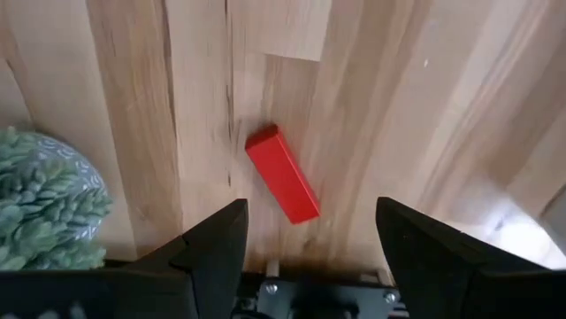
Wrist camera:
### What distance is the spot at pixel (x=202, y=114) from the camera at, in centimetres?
roughly 19.3 cm

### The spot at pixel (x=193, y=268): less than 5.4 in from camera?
yes

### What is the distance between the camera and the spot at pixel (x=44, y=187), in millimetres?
roughly 143 mm

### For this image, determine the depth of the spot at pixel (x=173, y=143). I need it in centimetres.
roughly 20.4 cm

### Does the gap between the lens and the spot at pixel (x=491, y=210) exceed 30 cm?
no

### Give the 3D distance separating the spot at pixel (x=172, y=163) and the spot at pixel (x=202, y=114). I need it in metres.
roughly 0.049 m

